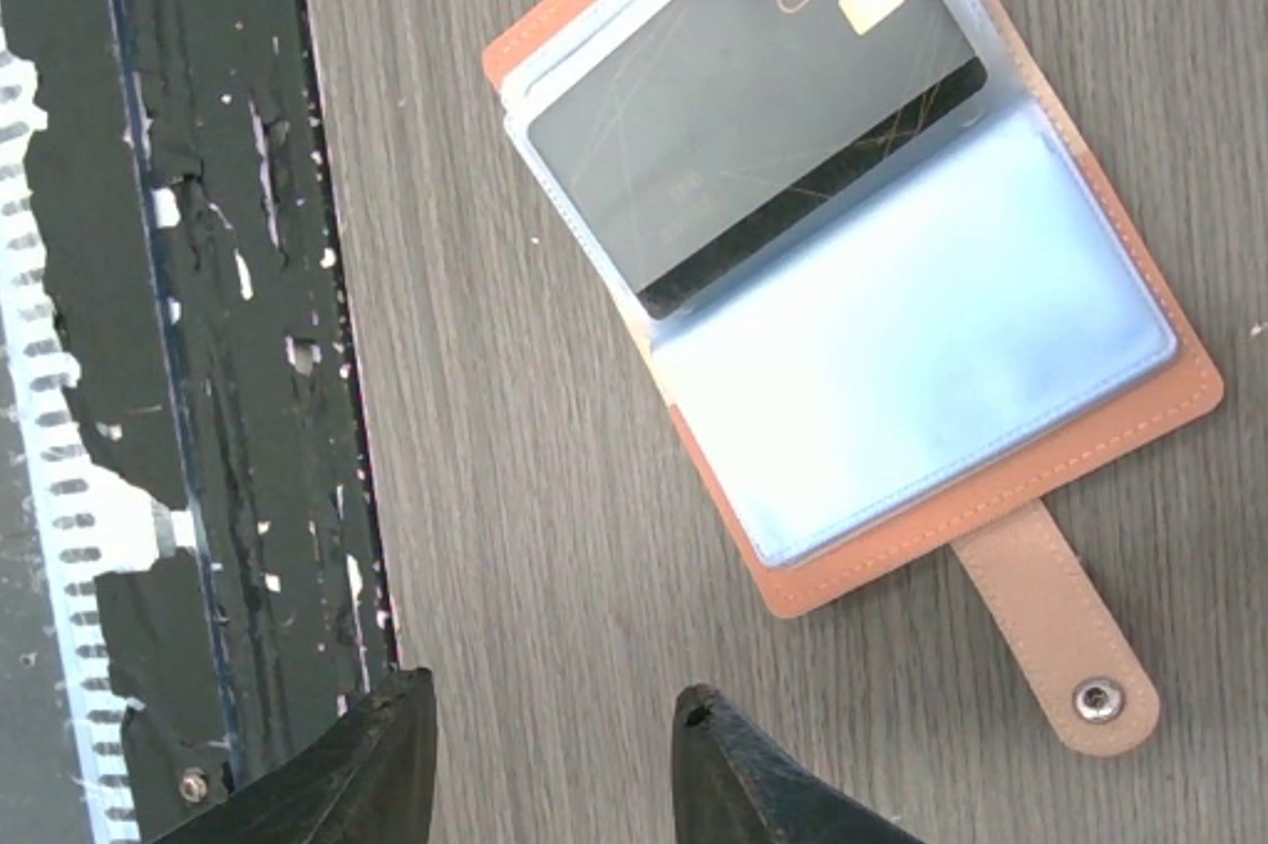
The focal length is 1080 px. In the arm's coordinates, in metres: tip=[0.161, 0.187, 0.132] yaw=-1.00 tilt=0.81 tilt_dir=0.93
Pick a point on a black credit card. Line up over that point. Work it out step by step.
Black credit card: pixel (777, 80)
Spot straight below the gripper: (733, 588)
Gap right in the image ≈ 0.012 m
Gap up in the image ≈ 0.112 m
Image right, in the arm's axes = (cos(yaw), sin(yaw)) = (cos(-1.00), sin(-1.00)) = (0.540, -0.841)
Image up, in the arm's axes = (-sin(yaw), cos(yaw)) = (0.841, 0.540)
Move = gap right · image right + gap up · image up = 0.012 · (0.540, -0.841) + 0.112 · (0.841, 0.540) = (0.101, 0.050) m
New position = tip + move = (0.161, 0.187) + (0.101, 0.050) = (0.262, 0.237) m
Length of the move = √(0.101² + 0.050²) = 0.113 m
Lined up before the move (within 0.02 m)? 0.113 ≥ 0.02, so no
